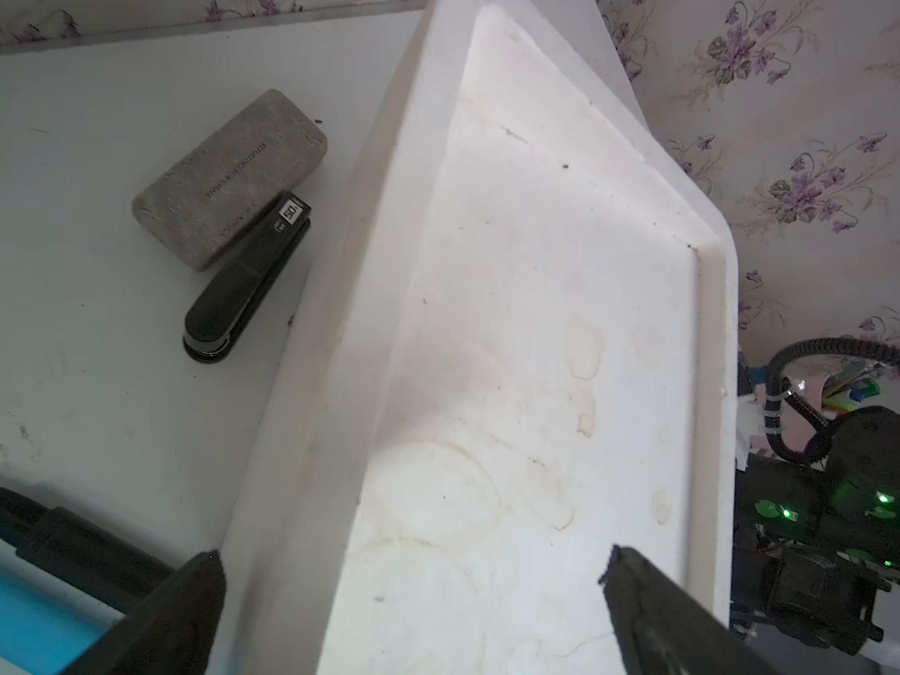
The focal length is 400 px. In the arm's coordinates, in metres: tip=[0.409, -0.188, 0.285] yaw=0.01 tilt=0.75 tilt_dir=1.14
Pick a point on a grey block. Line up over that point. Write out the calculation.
Grey block: at (200, 206)
Spot straight below the gripper: (385, 541)
Offset right in the image ≈ -0.093 m
Offset up in the image ≈ 0.194 m
Image right, in the arm's axes = (cos(yaw), sin(yaw)) = (cos(0.01), sin(0.01)) = (1.000, 0.010)
Image up, in the arm's axes = (-sin(yaw), cos(yaw)) = (-0.010, 1.000)
Move = offset right · image right + offset up · image up = -0.093 · (1.000, 0.010) + 0.194 · (-0.010, 1.000) = (-0.095, 0.193) m
Goal = tip + move = (0.409, -0.188) + (-0.095, 0.193) = (0.314, 0.005) m
Distance to move = √((-0.095)² + 0.193²) = 0.215 m
Lined up already (within 0.02 m)? 0.215 ≥ 0.02, so no
